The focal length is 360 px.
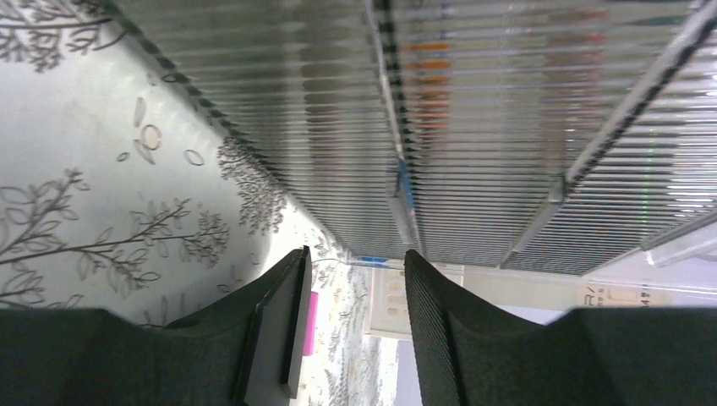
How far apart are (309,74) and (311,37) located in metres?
0.012

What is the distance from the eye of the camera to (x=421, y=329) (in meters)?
0.107

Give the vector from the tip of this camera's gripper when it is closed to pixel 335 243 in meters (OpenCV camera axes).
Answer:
(-0.014, 0.005, 0.092)

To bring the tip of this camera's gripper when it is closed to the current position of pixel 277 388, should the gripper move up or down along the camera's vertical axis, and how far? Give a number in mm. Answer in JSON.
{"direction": "down", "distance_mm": 30}

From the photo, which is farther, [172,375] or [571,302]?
[571,302]

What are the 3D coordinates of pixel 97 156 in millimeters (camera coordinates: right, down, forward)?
(-55, -11, 76)

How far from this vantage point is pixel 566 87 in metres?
0.068

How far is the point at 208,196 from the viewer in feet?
0.368

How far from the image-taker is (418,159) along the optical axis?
0.106 meters

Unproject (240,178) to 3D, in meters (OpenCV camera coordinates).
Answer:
(-0.043, -0.010, 0.129)

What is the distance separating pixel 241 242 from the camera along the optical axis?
0.434 feet

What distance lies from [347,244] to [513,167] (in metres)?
0.162

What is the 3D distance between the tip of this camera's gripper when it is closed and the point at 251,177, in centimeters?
5.0

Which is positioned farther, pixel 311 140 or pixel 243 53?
pixel 311 140

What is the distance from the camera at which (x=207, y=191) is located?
0.368 ft

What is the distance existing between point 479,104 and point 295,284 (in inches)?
3.16

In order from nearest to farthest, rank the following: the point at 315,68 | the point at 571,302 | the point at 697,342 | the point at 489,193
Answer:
the point at 697,342
the point at 315,68
the point at 489,193
the point at 571,302

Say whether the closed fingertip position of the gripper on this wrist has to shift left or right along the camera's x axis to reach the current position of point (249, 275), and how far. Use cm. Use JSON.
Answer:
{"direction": "left", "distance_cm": 4.0}

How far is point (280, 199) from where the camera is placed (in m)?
0.161

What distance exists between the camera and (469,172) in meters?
0.107

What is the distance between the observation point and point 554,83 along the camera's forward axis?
0.220 feet

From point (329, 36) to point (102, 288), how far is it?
0.071 m

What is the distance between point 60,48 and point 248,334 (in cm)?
6.5

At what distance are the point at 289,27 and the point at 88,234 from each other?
0.059m

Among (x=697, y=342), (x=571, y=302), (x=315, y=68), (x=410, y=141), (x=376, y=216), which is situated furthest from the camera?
(x=571, y=302)

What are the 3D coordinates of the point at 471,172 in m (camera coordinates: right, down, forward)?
(0.033, -0.010, 0.107)

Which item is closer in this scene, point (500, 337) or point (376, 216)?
point (500, 337)
